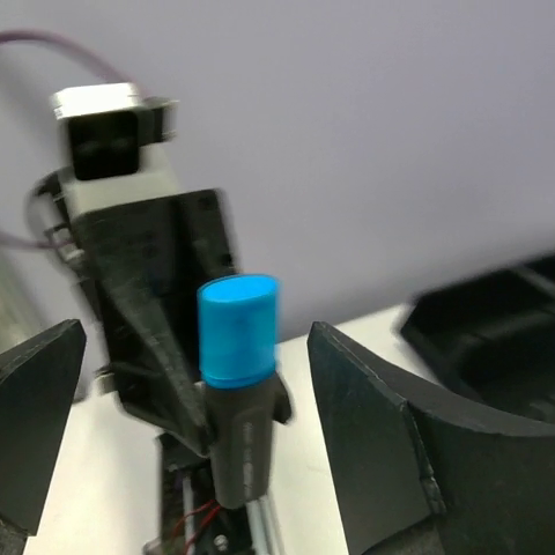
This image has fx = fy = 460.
**If the gripper were to line up with the blue-capped marker seen at [238, 305], would it shift left or right?**
Right.

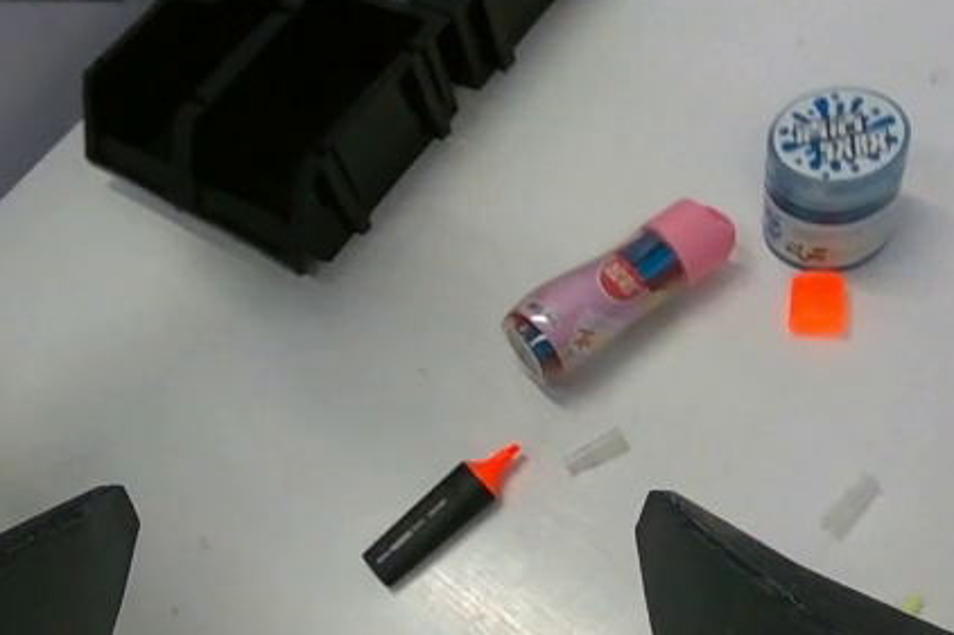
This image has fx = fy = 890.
**If the gripper were to line up with the pink-red cap seen at [695, 229], would it shift left or right?**
Right.

